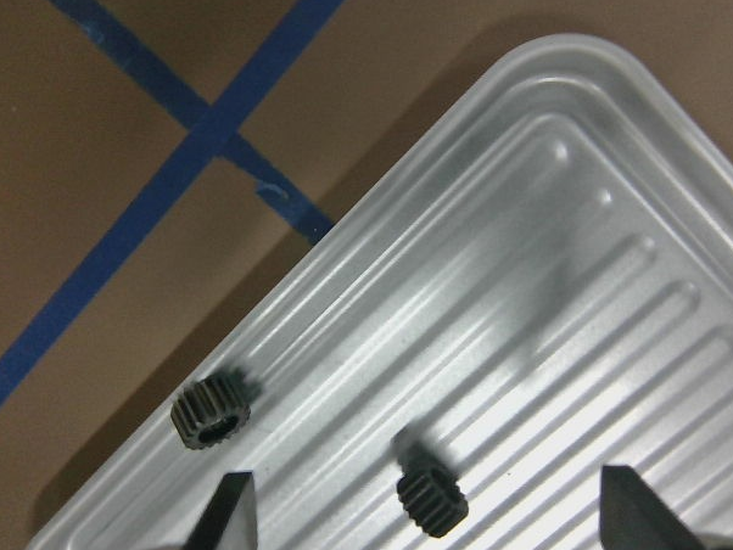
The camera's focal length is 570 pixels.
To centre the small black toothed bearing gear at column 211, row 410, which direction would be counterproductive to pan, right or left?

right

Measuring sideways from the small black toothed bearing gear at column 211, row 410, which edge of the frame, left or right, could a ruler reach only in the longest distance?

right

